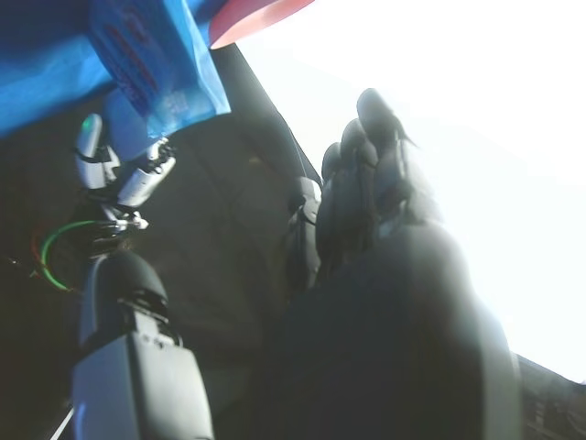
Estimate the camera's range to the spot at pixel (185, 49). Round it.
roughly 12 cm

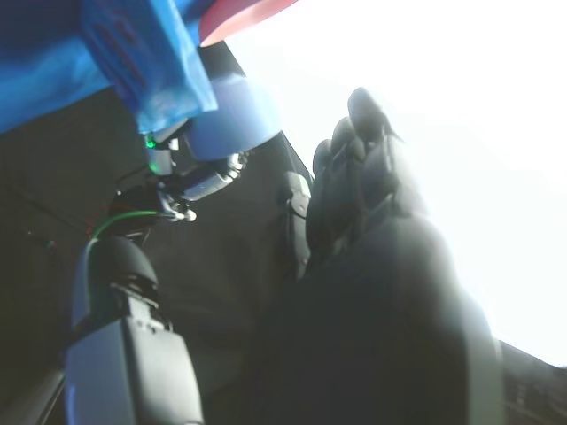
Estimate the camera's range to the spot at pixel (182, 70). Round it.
roughly 13 cm

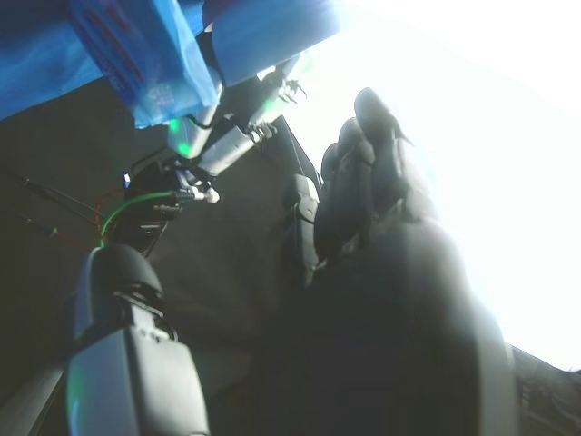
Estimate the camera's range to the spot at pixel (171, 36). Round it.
roughly 11 cm

